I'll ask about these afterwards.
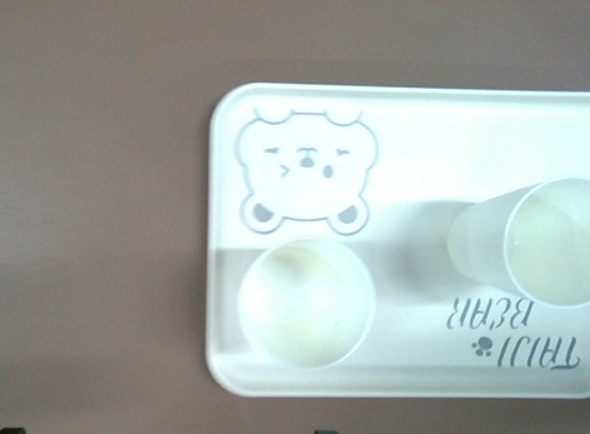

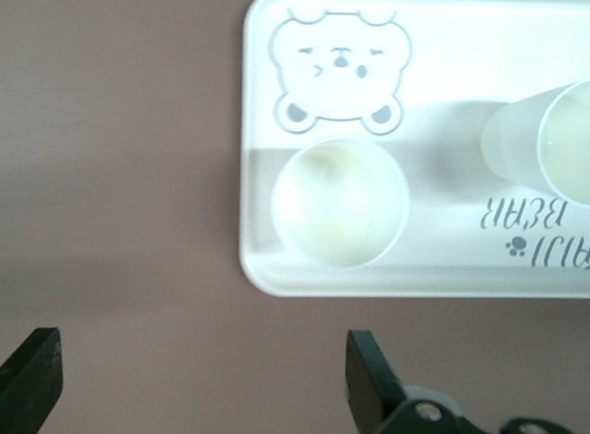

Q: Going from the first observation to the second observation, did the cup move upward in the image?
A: yes
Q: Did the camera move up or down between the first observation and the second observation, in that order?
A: down
